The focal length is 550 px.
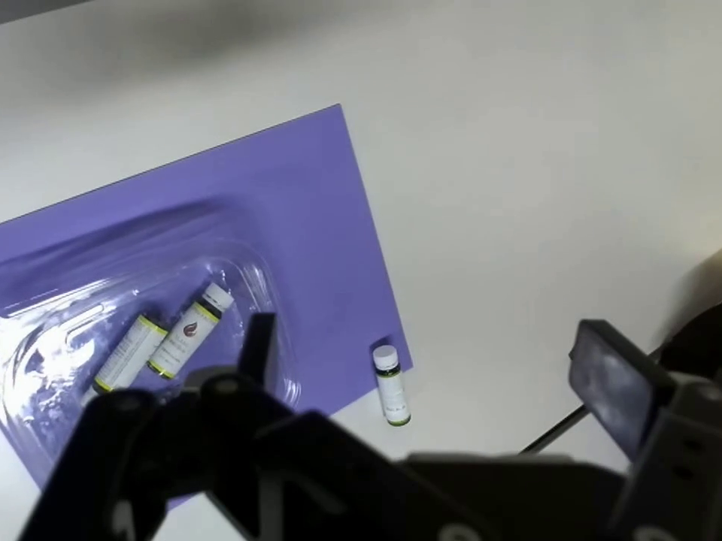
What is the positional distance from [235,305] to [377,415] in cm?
19.1

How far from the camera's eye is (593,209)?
64.9cm

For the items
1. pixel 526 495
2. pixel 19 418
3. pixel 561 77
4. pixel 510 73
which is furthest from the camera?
pixel 561 77

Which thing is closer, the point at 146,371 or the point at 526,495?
the point at 526,495

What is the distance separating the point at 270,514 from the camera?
98 millimetres

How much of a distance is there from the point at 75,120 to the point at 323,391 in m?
0.300

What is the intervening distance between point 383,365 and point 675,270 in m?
0.475

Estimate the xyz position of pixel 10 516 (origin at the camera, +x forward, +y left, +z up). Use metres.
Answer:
(0.386, 0.256, -0.180)

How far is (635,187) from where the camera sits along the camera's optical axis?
2.234 ft

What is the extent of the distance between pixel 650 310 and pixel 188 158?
24.52 inches

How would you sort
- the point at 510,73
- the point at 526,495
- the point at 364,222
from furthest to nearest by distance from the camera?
1. the point at 510,73
2. the point at 364,222
3. the point at 526,495

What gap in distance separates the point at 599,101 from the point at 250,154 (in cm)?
40.7

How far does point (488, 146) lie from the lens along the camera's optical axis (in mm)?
551

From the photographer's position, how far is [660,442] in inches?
3.79

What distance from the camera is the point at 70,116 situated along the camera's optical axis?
36.1cm

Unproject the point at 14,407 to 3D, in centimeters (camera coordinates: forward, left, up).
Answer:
(37.5, 24.5, -9.7)

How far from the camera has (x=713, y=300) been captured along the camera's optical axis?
2.691 feet

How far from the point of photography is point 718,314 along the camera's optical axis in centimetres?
77.7

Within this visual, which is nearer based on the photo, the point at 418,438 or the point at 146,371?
the point at 146,371

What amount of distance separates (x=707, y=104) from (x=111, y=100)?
70.8 cm

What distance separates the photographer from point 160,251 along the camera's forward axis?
408 mm

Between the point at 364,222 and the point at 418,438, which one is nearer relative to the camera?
the point at 364,222

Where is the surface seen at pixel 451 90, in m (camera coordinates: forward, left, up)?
(0.517, -0.083, 0.166)
